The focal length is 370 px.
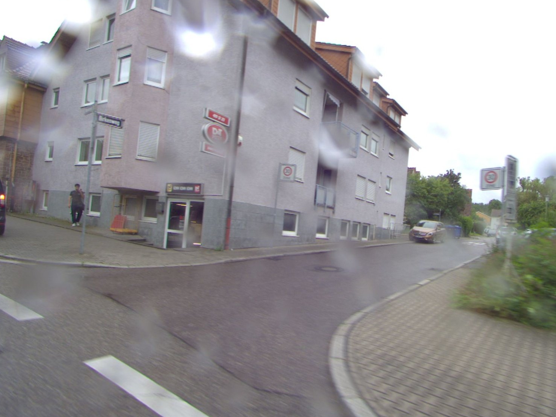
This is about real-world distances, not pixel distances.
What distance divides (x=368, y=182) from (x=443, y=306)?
1579cm

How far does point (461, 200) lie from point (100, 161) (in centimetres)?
3630

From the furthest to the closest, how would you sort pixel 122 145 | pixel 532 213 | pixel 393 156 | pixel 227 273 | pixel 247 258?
pixel 532 213 > pixel 393 156 > pixel 122 145 > pixel 247 258 > pixel 227 273

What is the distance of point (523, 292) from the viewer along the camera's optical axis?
6.60 meters

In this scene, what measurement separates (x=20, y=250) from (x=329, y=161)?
1339 cm

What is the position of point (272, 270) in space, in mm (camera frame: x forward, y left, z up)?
(10029, 124, -1612)

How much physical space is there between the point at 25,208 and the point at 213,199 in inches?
574

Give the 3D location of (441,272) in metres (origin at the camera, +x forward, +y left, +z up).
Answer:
(10.77, -4.97, -1.86)

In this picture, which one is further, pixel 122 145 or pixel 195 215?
pixel 195 215

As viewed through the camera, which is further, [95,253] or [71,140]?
[71,140]

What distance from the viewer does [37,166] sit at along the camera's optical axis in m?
21.8

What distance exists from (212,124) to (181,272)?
204 inches

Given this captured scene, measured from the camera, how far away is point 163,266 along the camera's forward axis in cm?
951

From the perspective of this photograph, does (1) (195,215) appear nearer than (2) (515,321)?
No

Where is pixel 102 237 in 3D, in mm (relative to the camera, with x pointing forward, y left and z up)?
(14116, 6376, -1032)

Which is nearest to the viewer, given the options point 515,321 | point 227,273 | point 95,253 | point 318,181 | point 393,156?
point 515,321

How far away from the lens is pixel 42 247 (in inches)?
414

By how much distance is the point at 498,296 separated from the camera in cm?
636

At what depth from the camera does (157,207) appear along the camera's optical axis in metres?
14.8

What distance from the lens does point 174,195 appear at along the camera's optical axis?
14.4 m

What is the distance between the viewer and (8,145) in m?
20.8

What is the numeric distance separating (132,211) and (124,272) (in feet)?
26.3

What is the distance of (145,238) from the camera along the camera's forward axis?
15.2 m
